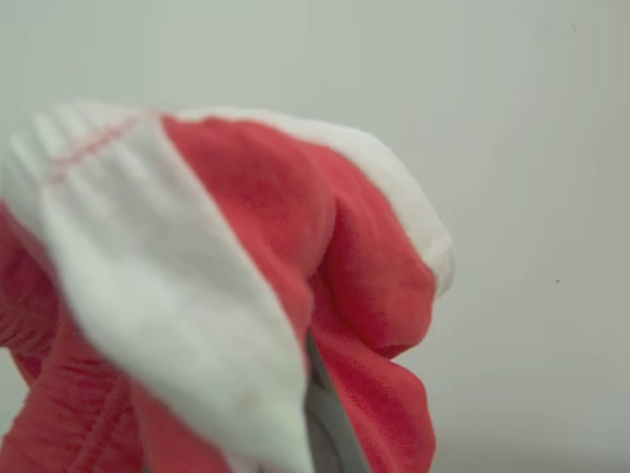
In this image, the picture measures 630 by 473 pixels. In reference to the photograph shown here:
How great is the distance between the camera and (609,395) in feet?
2.403

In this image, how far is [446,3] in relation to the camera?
1.828 ft

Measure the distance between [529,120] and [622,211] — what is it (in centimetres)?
19.3

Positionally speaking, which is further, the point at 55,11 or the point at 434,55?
the point at 434,55

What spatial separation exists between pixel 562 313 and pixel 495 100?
31.1 centimetres

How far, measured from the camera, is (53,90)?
0.486 metres

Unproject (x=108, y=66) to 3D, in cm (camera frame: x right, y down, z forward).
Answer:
(-22.0, -18.1, 49.4)

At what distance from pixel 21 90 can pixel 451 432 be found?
712 millimetres

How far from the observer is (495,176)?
616mm

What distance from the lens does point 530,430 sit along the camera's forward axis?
28.32 inches

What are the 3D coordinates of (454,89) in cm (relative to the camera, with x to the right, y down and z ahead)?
(15.9, -17.0, 58.2)

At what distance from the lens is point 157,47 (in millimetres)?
502

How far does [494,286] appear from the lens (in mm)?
651

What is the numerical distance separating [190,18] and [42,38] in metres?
0.154

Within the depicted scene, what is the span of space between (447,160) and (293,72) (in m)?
0.212

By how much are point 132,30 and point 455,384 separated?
0.606 metres

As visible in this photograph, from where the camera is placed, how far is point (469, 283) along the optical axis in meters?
0.642

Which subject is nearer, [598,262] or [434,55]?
[434,55]

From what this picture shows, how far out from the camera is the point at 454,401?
680 millimetres

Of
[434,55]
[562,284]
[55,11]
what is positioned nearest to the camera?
[55,11]

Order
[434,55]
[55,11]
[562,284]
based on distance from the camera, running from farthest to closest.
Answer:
[562,284], [434,55], [55,11]

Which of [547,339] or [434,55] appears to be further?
[547,339]

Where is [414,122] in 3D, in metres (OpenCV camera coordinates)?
(0.113, -0.133, 0.580)
